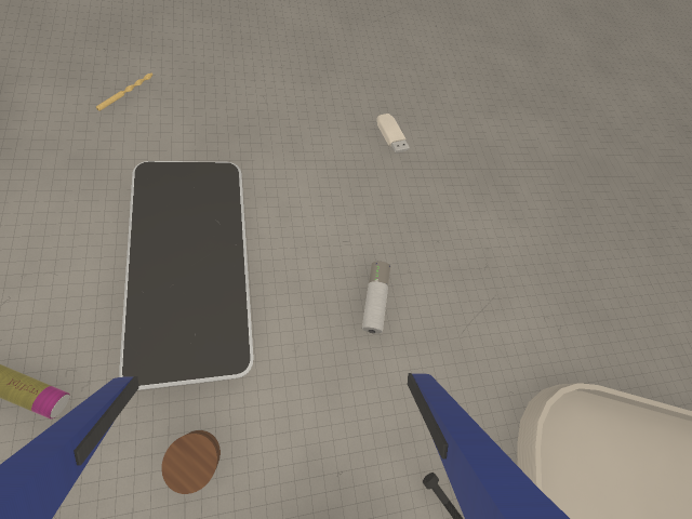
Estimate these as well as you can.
Prompt: farther from camera: the phone at x=186, y=276 than the cylinder at x=190, y=462?
1: Yes
2: No
Response: 1

Prompt: Am I right that the bolt at x=441, y=495 is closer to the camera than the plug at x=391, y=133, or not?
1: No
2: Yes
Response: 2

Prompt: Can you tell how far the battery at x=376, y=297 is from the camera?
1: 11.3 cm
2: 24.9 cm
Response: 2

Prompt: The spot at pixel x=600, y=114 vs the spot at pixel x=98, y=26: how much deeper into the scene is the first?
1: 13.4 cm
2: 22.7 cm
3: 38.6 cm
Response: 1

Prompt: What's the depth of the spot at pixel x=304, y=416 in this frame?
1: 22.0 cm
2: 32.4 cm
Response: 1

Prompt: As seen in the photo, which lies farther from the camera: the spot at pixel x=647, y=7 or the spot at pixel x=378, y=446?
1: the spot at pixel x=378, y=446
2: the spot at pixel x=647, y=7
Response: 2

Prompt: how far the cylinder at x=190, y=462 from the plug at x=391, y=133
1: 53.5 cm
2: 28.5 cm
Response: 2

Prompt: Please tell me the depth of the spot at pixel x=2, y=211 as seen from the camera.
1: 45.1 cm
2: 21.4 cm
Response: 2

